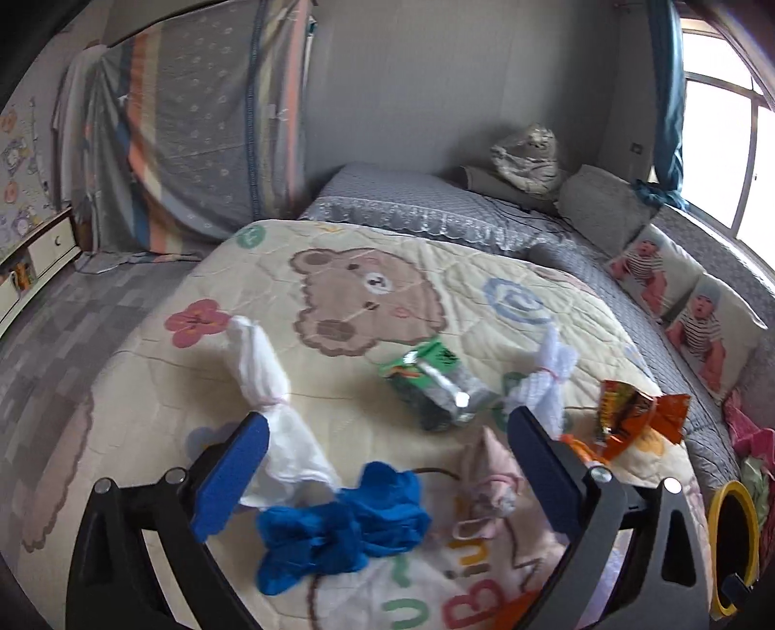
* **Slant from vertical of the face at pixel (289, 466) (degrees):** 60
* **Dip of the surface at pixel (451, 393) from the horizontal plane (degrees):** 12
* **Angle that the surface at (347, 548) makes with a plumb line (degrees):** 61
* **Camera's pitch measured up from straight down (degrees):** 52
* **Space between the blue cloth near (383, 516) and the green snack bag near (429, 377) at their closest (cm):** 5.4
